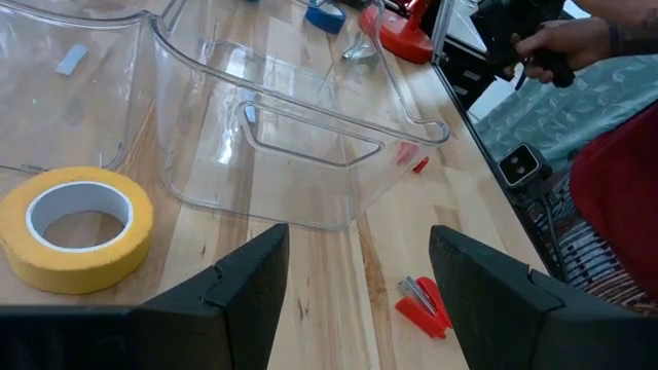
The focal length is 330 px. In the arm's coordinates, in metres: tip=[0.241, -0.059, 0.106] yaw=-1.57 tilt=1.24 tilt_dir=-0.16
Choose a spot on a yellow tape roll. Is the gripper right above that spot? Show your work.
Yellow tape roll: at (76, 222)
Going straight down, the gripper lands: below the image
Gap right in the image ≈ -0.119 m
Gap up in the image ≈ 0.058 m
Image right, in the arm's axes = (cos(yaw), sin(yaw)) = (cos(-1.57), sin(-1.57)) = (0.001, -1.000)
Image up, in the arm's axes = (-sin(yaw), cos(yaw)) = (1.000, 0.001)
Move = gap right × image right + gap up × image up = -0.119 × (0.001, -1.000) + 0.058 × (1.000, 0.001) = (0.058, 0.119) m
New position = tip + move = (0.241, -0.059) + (0.058, 0.119) = (0.299, 0.060) m
Length of the move = √(0.058² + 0.119²) = 0.132 m
Lined up (within 0.02 m)? 0.132 ≥ 0.02, so no
